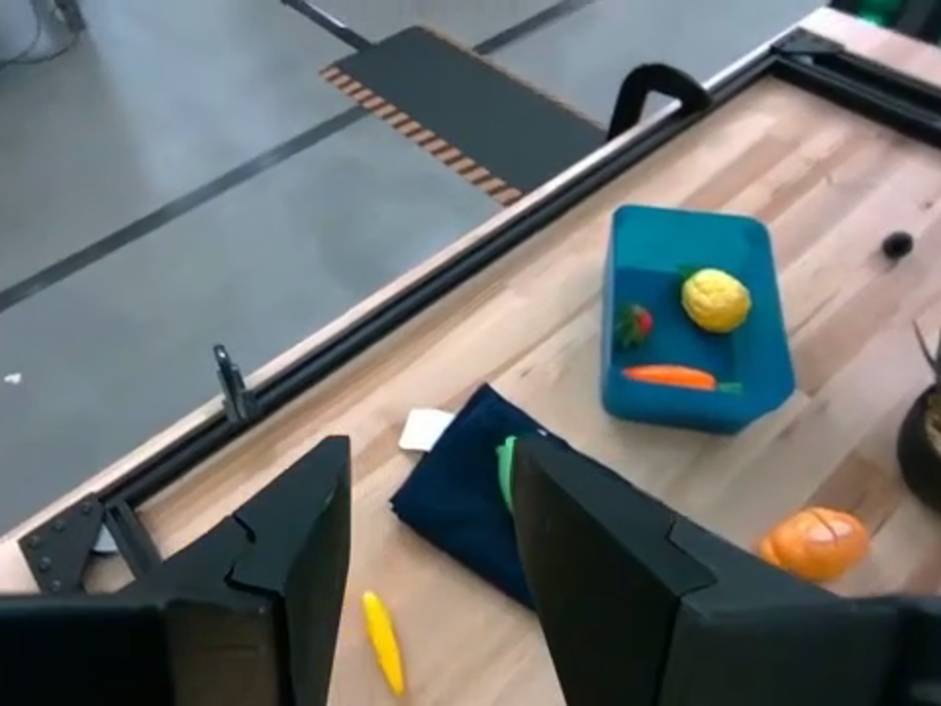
Robot, how far up or down in your own frame do you need to shift to line up with the dark blue cloth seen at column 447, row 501? Answer: down 0.201 m
How far sideways must you move the gripper to be aligned with the dark blue cloth? Answer: right 0.035 m
How far must you still advance to be level with the dark blue cloth? Answer: 0.304 m
